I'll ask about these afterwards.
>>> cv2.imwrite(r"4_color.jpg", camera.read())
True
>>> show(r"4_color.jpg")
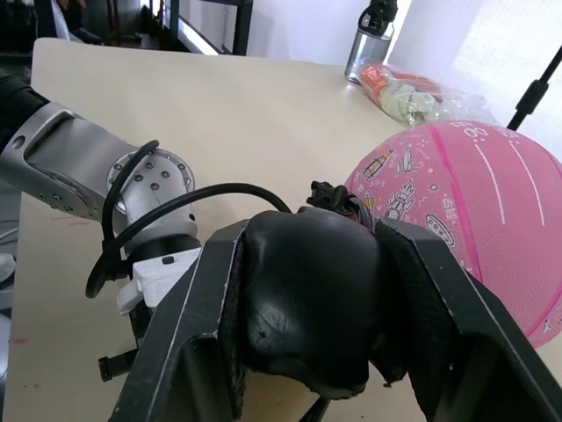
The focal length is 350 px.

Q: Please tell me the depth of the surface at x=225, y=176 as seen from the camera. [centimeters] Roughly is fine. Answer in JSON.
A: {"answer_cm": 40}
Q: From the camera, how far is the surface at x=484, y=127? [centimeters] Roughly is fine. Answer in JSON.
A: {"answer_cm": 23}
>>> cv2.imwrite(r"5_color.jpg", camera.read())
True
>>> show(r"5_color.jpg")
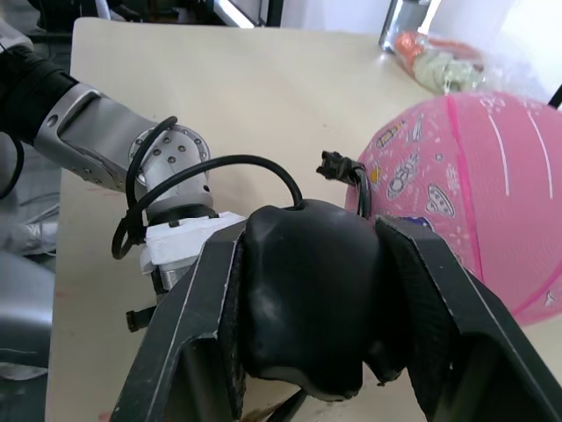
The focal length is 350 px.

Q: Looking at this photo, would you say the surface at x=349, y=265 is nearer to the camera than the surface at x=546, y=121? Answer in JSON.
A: {"answer": true}
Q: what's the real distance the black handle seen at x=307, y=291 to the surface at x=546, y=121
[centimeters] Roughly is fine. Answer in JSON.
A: {"answer_cm": 21}
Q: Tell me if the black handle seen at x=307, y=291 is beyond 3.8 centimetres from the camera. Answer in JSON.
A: {"answer": true}
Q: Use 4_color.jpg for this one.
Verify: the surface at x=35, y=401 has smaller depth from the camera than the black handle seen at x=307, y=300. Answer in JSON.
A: {"answer": false}
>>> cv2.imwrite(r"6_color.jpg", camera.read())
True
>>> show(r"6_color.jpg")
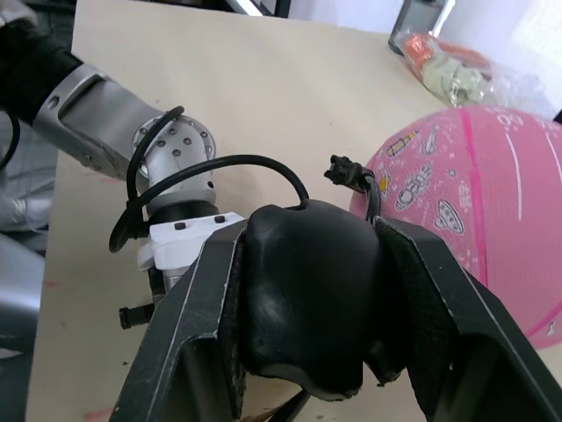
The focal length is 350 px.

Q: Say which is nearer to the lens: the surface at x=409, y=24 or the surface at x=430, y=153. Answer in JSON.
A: {"answer": "surface at x=430, y=153"}
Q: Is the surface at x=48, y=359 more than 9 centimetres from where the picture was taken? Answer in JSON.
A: {"answer": true}
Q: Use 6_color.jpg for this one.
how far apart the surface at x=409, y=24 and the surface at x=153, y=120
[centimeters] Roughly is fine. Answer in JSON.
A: {"answer_cm": 72}
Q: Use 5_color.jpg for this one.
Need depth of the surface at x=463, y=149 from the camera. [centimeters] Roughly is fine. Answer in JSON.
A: {"answer_cm": 20}
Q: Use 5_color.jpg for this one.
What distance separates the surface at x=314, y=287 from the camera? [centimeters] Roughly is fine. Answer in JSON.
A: {"answer_cm": 7}
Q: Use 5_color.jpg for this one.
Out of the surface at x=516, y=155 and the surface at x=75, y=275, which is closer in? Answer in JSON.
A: {"answer": "surface at x=516, y=155"}
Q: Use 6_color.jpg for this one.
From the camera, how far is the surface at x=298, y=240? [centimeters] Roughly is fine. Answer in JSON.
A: {"answer_cm": 8}
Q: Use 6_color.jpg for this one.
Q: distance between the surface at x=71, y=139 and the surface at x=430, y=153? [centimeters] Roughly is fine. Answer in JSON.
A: {"answer_cm": 24}
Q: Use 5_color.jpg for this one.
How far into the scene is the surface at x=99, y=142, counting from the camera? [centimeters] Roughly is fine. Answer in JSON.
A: {"answer_cm": 24}
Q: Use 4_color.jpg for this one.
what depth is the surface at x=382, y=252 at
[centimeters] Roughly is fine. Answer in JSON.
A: {"answer_cm": 8}
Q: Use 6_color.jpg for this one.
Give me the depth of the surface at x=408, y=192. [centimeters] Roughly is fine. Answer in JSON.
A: {"answer_cm": 21}
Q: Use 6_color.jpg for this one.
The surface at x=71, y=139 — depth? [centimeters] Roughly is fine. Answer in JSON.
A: {"answer_cm": 23}
